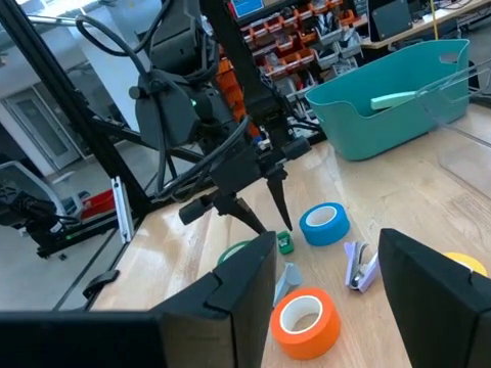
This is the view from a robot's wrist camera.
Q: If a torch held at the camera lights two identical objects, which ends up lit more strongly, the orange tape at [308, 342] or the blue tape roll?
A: the orange tape
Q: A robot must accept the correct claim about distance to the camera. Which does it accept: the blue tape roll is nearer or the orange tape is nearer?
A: the orange tape is nearer
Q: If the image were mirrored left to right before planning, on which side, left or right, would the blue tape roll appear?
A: left
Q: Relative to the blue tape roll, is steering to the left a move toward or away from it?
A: away from
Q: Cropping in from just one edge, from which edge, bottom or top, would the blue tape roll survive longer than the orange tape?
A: bottom
